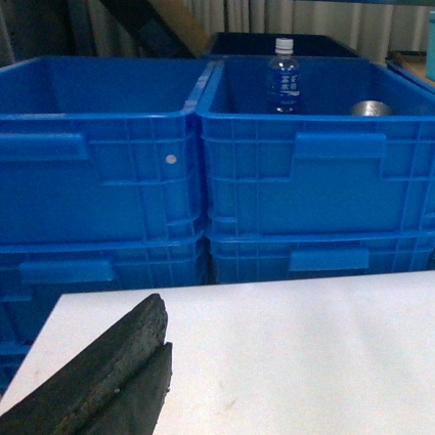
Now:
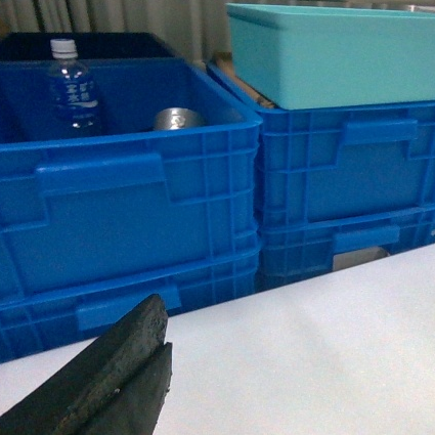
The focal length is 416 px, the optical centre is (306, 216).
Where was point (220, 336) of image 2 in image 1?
[403, 298]
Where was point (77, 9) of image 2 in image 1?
[256, 14]
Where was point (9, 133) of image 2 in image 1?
[228, 112]
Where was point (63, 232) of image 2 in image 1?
[298, 189]
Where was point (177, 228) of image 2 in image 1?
[380, 200]
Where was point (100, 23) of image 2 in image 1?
[272, 26]
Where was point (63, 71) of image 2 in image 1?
[280, 64]
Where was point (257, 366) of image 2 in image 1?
out of view
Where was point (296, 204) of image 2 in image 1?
out of view
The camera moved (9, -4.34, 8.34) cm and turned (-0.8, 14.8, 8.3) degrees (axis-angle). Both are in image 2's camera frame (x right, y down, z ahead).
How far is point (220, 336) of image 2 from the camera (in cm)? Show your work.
Match in image 1: (403, 298)
Lens distortion: small
Corrected for the turn = (403, 298) rotated by (0.8, -14.8, -8.3) degrees = (304, 283)
Disparity in x = 304 - 220 = 84 px
Pixels from centre = 304 - 306 = -2 px
Depth = (focal length * move right - pixels from centre * move ahead) / disparity = (416 * 9 - (-2) * 8.34) / 84 = (3744 - (-16.68)) / 84 = 3760.68 / 84 = 44.8 cm
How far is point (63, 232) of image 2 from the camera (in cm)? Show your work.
Match in image 1: (298, 189)
Lens distortion: small
Corrected for the turn = (298, 189) rotated by (0.8, -14.8, -8.3) degrees = (183, 191)
Disparity in x = 183 - 63 = 120 px
Pixels from centre = 183 - 306 = -123 px
Depth = (focal length * move right - pixels from centre * move ahead) / disparity = (416 * 9 - (-123) * 8.34) / 120 = (3744 - (-1025.82)) / 120 = 4769.82 / 120 = 39.7 cm
